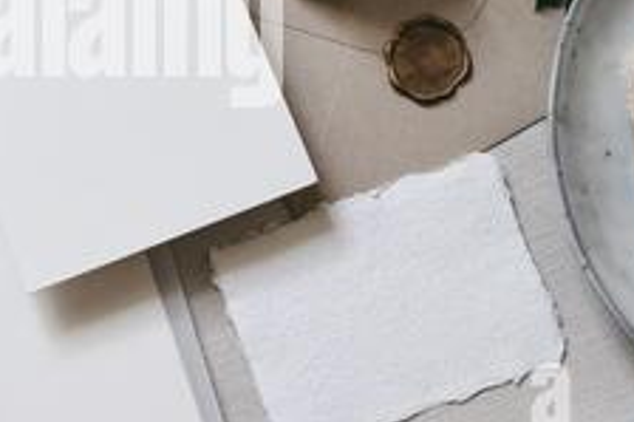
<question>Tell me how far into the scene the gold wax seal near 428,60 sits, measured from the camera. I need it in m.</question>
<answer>0.760 m</answer>
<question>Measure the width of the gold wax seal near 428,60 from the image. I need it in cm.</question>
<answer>3.1 cm</answer>
